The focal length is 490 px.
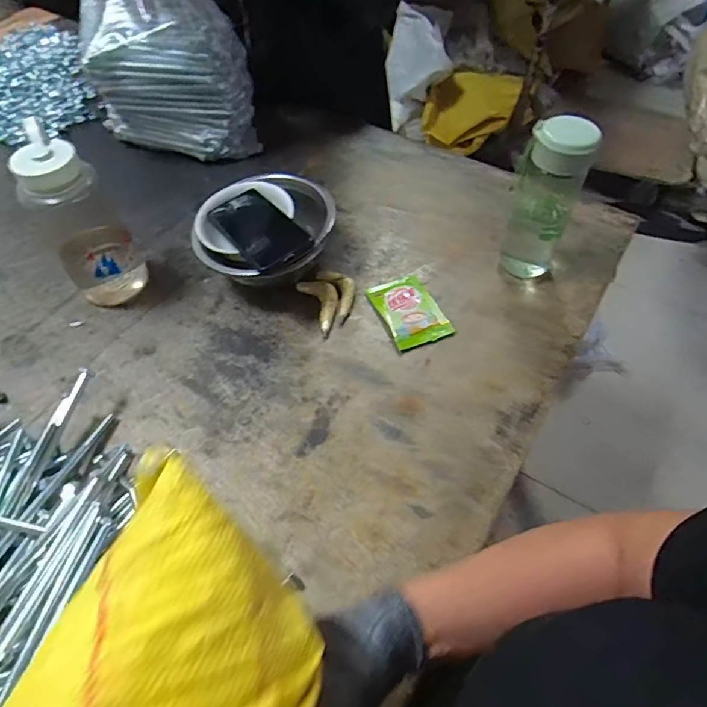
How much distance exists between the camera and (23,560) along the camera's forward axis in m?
0.454

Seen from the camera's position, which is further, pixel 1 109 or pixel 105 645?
pixel 1 109

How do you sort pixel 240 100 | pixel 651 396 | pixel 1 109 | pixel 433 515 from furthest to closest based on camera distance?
pixel 651 396
pixel 1 109
pixel 240 100
pixel 433 515

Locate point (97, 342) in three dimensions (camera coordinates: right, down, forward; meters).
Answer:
(-0.327, -0.013, 0.621)

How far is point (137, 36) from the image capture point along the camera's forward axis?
691 millimetres

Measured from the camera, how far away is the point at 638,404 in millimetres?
1410

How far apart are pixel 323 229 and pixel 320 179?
224 millimetres

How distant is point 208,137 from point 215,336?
385mm

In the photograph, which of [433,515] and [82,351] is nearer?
[433,515]

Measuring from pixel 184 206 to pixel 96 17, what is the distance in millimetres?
282

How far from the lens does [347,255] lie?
0.714m

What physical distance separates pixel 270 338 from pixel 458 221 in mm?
349

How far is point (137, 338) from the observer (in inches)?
24.40

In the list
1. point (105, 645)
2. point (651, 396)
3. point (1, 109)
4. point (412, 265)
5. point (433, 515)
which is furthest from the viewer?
point (651, 396)

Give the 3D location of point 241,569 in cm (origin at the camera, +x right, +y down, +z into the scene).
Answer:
(-5.6, 10.7, 24.1)

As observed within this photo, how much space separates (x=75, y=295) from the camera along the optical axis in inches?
26.54

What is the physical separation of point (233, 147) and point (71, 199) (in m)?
0.342

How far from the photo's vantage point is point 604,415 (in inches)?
52.34

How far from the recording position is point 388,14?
67.05 inches

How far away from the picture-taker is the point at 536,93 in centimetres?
174.5

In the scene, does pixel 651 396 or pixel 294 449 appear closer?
pixel 294 449

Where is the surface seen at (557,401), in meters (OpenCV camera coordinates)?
(0.538, 0.126, 1.286)

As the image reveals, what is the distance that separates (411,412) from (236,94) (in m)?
0.577
